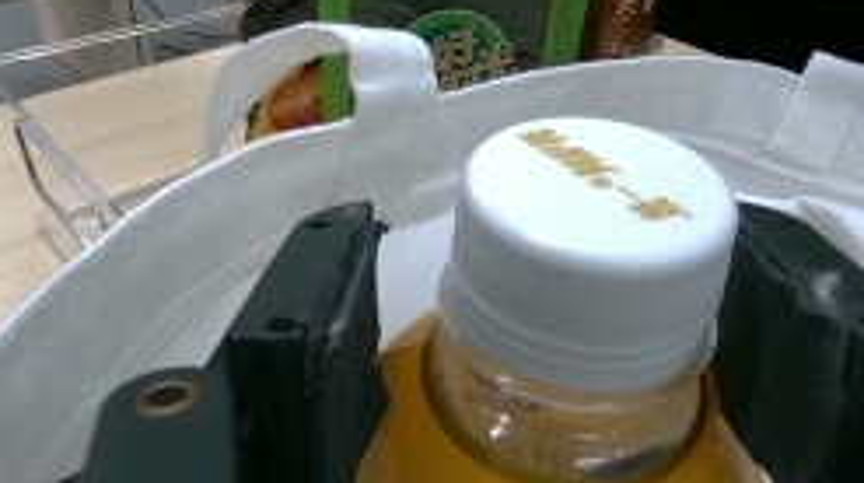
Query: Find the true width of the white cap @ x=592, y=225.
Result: roughly 2.5 cm
